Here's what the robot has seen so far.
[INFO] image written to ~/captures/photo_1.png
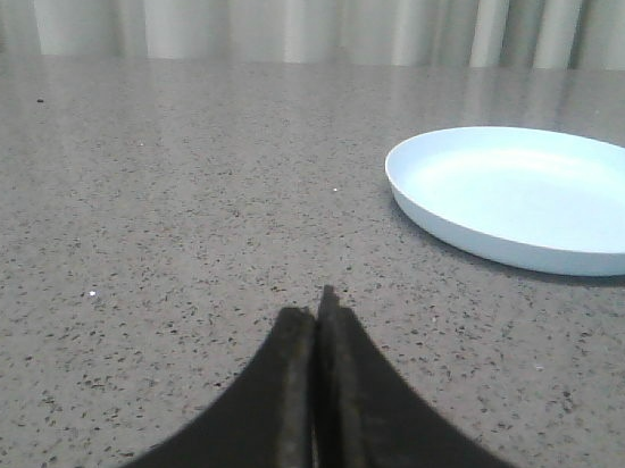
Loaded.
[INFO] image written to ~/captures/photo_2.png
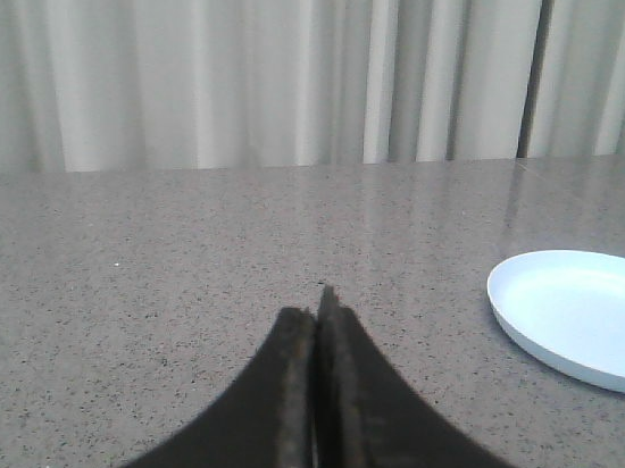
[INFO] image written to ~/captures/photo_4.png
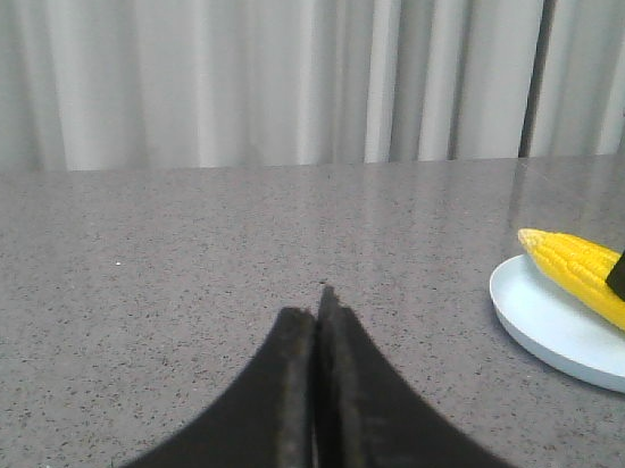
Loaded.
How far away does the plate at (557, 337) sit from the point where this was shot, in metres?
0.417 metres

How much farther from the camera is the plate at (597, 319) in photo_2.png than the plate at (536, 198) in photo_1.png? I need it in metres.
0.088 metres

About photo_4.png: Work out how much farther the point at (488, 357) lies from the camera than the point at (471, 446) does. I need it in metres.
0.329 metres

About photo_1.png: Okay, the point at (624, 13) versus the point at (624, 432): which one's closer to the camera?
the point at (624, 432)

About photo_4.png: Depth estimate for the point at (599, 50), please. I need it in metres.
0.824 metres

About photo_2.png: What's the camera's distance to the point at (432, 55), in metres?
0.779 metres

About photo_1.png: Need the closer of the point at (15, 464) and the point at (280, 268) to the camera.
the point at (15, 464)

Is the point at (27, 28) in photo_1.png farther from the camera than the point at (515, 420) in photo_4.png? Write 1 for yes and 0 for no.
1

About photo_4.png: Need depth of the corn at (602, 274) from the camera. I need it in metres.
0.414 metres

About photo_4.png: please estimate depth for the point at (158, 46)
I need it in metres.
0.723 metres

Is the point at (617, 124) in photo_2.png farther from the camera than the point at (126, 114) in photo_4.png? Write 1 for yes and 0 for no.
1

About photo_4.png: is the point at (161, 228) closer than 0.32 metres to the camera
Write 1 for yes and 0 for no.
0

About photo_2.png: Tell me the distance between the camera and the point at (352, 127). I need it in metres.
0.815 metres

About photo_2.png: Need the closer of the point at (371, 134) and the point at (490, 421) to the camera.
the point at (490, 421)

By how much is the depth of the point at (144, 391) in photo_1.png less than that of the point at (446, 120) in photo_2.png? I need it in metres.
0.628 metres

